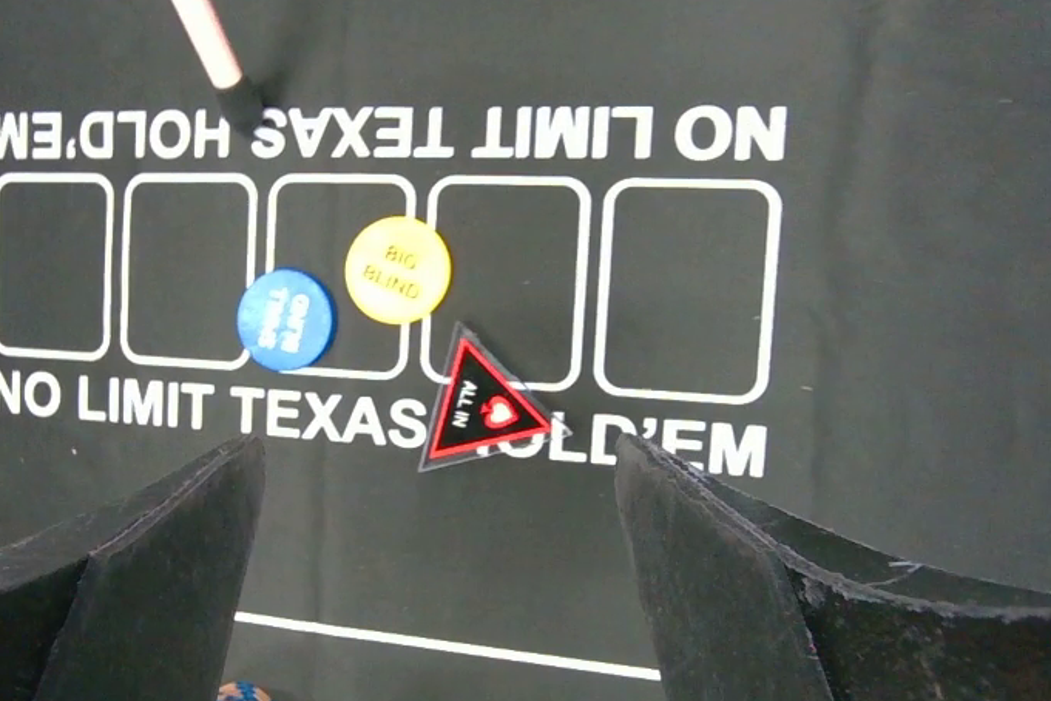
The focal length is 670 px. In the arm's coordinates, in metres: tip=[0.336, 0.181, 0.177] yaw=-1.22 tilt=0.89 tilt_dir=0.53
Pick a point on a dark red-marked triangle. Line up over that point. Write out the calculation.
Dark red-marked triangle: pixel (490, 414)
Going straight down, the gripper lands at: (511, 448)
Offset right in the picture ≈ -0.009 m
Offset up in the picture ≈ 0.015 m
Picture right, in the arm's axes = (cos(yaw), sin(yaw)) = (cos(-1.22), sin(-1.22)) = (0.344, -0.939)
Picture up, in the arm's axes = (-sin(yaw), cos(yaw)) = (0.939, 0.344)
Move = offset right · picture right + offset up · picture up = -0.009 · (0.344, -0.939) + 0.015 · (0.939, 0.344) = (0.011, 0.014) m
Goal = tip + move = (0.336, 0.181) + (0.011, 0.014) = (0.347, 0.195) m
Distance to move = √(0.011² + 0.014²) = 0.018 m
Lined up before moving (within 0.02 m)? 0.018 < 0.02, so yes
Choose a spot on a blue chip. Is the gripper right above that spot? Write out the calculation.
Blue chip: pixel (286, 306)
Going straight down, the gripper lands at: (511, 448)
Offset right in the picture ≈ -0.107 m
Offset up in the picture ≈ 0.067 m
Picture right, in the arm's axes = (cos(yaw), sin(yaw)) = (cos(-1.22), sin(-1.22)) = (0.344, -0.939)
Picture up, in the arm's axes = (-sin(yaw), cos(yaw)) = (0.939, 0.344)
Move = offset right · picture right + offset up · picture up = -0.107 · (0.344, -0.939) + 0.067 · (0.939, 0.344) = (0.026, 0.124) m
Goal = tip + move = (0.336, 0.181) + (0.026, 0.124) = (0.362, 0.305) m
Distance to move = √(0.026² + 0.124²) = 0.127 m
Lined up (within 0.02 m)? 0.127 ≥ 0.02, so no
